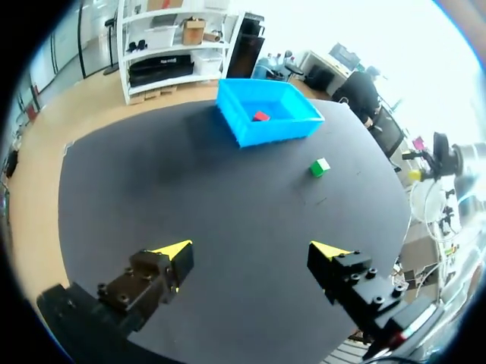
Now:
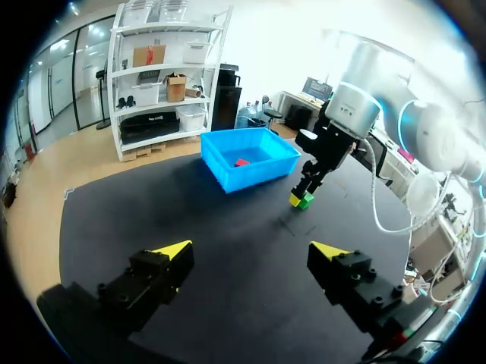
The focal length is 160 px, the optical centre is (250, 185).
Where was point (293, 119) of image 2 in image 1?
[314, 79]
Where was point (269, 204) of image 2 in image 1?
[284, 166]
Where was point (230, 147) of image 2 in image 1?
[249, 98]
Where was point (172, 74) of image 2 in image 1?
[191, 18]
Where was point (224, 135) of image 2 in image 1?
[245, 84]
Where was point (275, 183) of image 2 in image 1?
[292, 143]
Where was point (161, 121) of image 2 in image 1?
[174, 64]
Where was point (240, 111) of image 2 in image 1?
[259, 61]
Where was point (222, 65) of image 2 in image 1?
[246, 14]
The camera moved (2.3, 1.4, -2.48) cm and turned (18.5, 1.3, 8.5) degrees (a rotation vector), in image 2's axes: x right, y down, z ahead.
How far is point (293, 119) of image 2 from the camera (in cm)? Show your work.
Same point in image 1: (314, 79)
Lens distortion: too large to triangulate
Estimated depth ~ 265.9 cm
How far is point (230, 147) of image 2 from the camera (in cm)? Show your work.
Same point in image 1: (249, 98)
Lens distortion: too large to triangulate
Estimated depth ~ 46.4 cm
